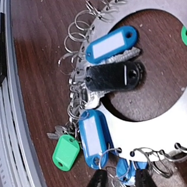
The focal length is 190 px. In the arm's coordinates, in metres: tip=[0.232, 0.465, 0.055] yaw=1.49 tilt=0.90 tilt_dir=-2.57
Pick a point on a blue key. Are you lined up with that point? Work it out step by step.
Blue key: at (126, 166)
Spot straight below the gripper: (153, 165)
Gap right in the image ≈ -0.021 m
Gap up in the image ≈ -0.002 m
Image right, in the arm's axes = (cos(yaw), sin(yaw)) = (cos(1.49), sin(1.49)) = (0.081, 0.997)
Image up, in the arm's axes = (-sin(yaw), cos(yaw)) = (-0.997, 0.081)
Move = gap right * image right + gap up * image up = -0.021 * (0.081, 0.997) + (-0.002) * (-0.997, 0.081) = (0.000, -0.021) m
Target = tip + move = (0.232, 0.465) + (0.000, -0.021) = (0.232, 0.444) m
Length of the move = sqrt(0.000^2 + (-0.021)^2) = 0.021 m
Lined up (within 0.02 m)? 0.021 >= 0.02, so no
